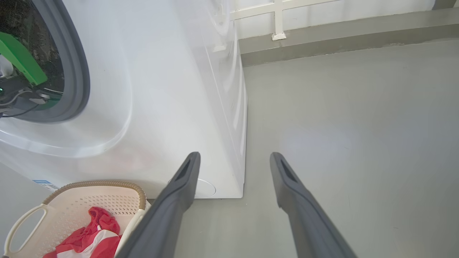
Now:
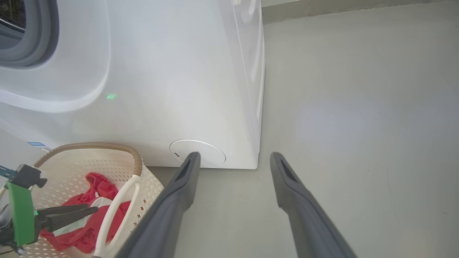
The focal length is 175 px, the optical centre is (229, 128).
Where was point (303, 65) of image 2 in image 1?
[280, 104]
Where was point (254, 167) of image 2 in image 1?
[240, 196]
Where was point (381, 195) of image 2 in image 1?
[343, 215]
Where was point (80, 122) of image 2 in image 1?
[92, 164]
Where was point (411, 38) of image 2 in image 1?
[366, 78]
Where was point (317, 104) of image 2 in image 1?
[291, 138]
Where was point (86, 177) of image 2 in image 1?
[89, 211]
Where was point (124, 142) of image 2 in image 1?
[128, 179]
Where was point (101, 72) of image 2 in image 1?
[119, 128]
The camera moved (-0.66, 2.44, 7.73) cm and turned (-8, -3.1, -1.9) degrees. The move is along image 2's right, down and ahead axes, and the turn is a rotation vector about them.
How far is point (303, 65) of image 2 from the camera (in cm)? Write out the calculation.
Match in image 1: (280, 104)
Lens distortion: small
With the camera's turn undone = (280, 104) rotated by (8, 3.1, 1.9) degrees = (293, 80)
Disparity in y = 80 − 65 = 15 px
Pixels from centre = 80 − 128 = -48 px
Depth = (focal length × move down − pixels from centre × move ahead) / disparity = (175 × 2.44 − (-48) × 7.73) / 15 = (427 − (-371.04)) / 15 = 798.04 / 15 = 53.2 cm
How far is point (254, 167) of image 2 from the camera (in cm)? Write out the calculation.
Match in image 1: (240, 196)
Lens distortion: small
With the camera's turn undone = (240, 196) rotated by (8, 3.1, 1.9) degrees = (247, 170)
Disparity in x = 247 − 254 = -7 px, too small to triangulate
Depth by eye ≈ 33.2 cm
